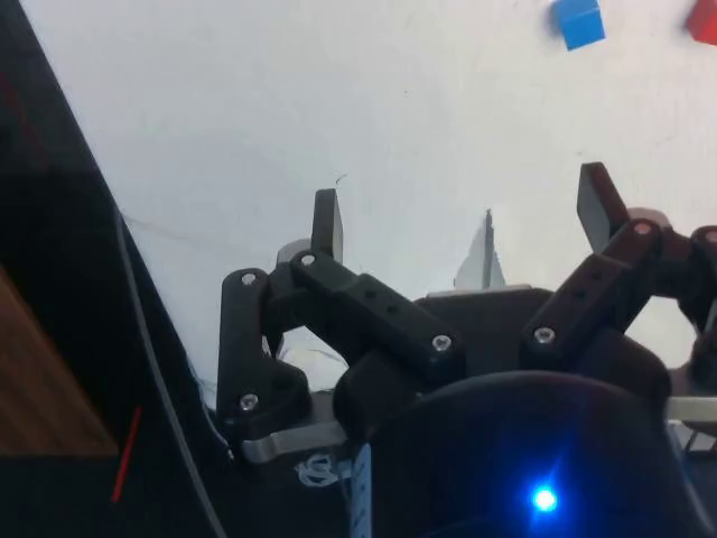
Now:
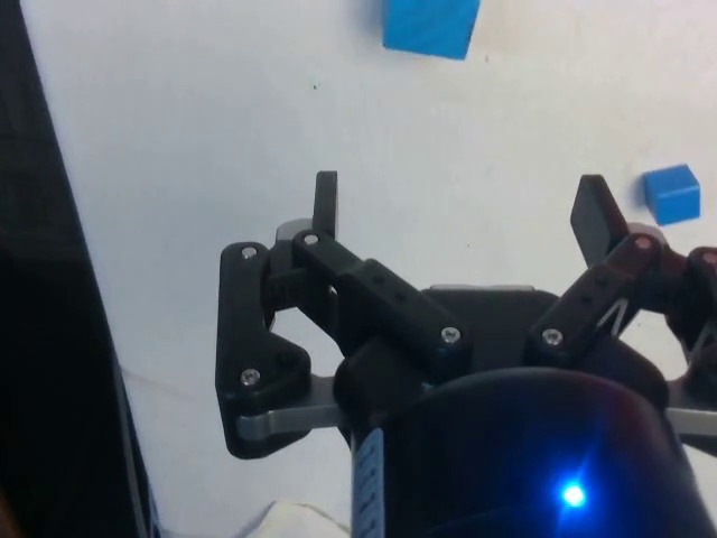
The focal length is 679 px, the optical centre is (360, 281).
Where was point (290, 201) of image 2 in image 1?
[240, 60]
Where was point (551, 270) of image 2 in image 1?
[487, 102]
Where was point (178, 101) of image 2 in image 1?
out of view
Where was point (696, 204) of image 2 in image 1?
[599, 18]
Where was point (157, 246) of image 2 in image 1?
[136, 115]
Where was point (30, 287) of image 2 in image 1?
[86, 194]
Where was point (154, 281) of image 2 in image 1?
[141, 149]
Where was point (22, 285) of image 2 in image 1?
[79, 193]
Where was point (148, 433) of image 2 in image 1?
[169, 290]
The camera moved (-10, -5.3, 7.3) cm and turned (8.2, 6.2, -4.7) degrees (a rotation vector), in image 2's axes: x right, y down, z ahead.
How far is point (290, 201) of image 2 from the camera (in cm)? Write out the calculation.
Match in image 1: (240, 60)
Lens distortion: small
Without the rotation = (240, 60) rotated by (-8.2, -6.2, 4.7) degrees = (183, 148)
Parallax in x = 183 − 290 = -107 px
Pixels from centre = 183 − 360 = -177 px
Depth = (focal length × move right − pixels from centre × move ahead) ÷ parallax = (679 × (-10) − (-177) × 7.3) ÷ (-107) = (-6790 − (-1292.1)) ÷ (-107) = -5497.9 ÷ (-107) = 51.4 cm
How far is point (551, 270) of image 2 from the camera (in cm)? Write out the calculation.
Match in image 1: (487, 102)
Lens distortion: small
Without the rotation = (487, 102) rotated by (-8.2, -6.2, 4.7) degrees = (420, 212)
Parallax in x = 420 − 551 = -131 px
Pixels from centre = 420 − 360 = 60 px
Depth = (focal length × move right − pixels from centre × move ahead) ÷ parallax = (679 × (-10) − 60 × 7.3) ÷ (-131) = (-6790 − 438) ÷ (-131) = -7228 ÷ (-131) = 55.2 cm
